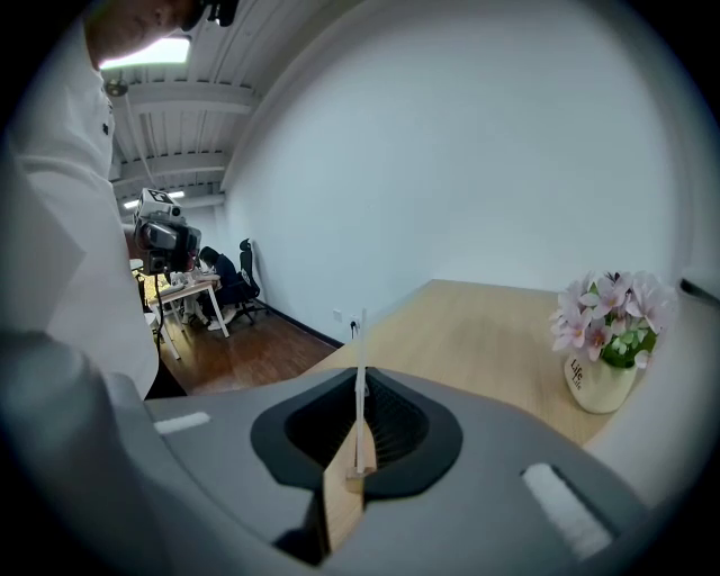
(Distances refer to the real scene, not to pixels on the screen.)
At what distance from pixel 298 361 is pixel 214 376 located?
0.944m

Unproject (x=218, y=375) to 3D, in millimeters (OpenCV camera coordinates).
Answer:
(-1453, 903, 1310)

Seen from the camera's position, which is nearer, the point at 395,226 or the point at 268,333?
the point at 395,226

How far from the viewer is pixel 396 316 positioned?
18.51 inches

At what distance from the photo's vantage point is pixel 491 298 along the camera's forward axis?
473mm

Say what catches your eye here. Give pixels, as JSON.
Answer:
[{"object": "wooden holder", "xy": [367, 457]}]

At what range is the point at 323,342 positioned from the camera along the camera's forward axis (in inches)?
68.48

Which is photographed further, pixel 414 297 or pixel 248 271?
pixel 248 271

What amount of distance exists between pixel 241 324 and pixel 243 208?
184.9 centimetres

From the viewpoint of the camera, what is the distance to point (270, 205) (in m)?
1.608

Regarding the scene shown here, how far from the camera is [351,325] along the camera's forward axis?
4.240ft

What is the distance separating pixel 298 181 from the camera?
1210 mm

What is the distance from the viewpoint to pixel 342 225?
104.2 cm

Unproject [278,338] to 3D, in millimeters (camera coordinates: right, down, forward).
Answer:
(-1023, 634, 1919)

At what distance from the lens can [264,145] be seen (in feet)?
4.733

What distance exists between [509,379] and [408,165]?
2.714 feet

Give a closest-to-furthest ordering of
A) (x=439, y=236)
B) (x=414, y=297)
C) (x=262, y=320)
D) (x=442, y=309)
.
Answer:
(x=442, y=309), (x=414, y=297), (x=439, y=236), (x=262, y=320)

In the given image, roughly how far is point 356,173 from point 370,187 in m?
0.137
